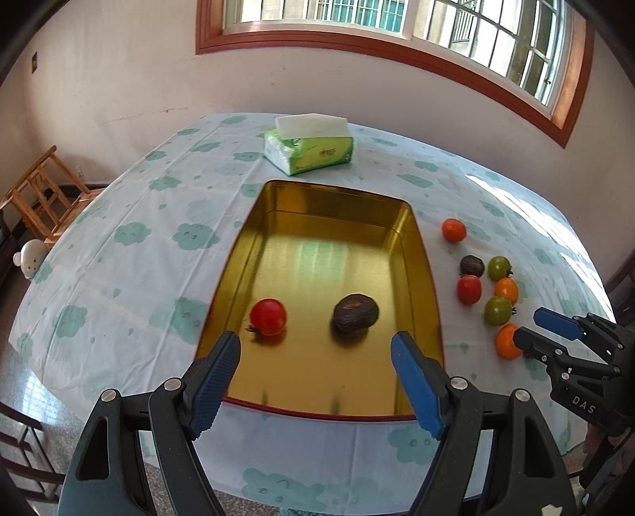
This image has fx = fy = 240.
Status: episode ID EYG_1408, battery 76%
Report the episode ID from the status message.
The episode ID is EYG_1408.
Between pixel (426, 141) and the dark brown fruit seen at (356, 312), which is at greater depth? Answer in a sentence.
In terms of distance to the camera, between pixel (426, 141) and the dark brown fruit seen at (356, 312) the larger belongs to pixel (426, 141).
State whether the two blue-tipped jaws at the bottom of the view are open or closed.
The jaws are open, spread well apart.
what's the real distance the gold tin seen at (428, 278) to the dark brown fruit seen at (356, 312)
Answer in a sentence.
The segment joining the gold tin seen at (428, 278) and the dark brown fruit seen at (356, 312) has a length of 75 mm.
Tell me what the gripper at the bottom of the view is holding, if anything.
The gripper isn't holding anything.
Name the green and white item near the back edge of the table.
a pack of tissues
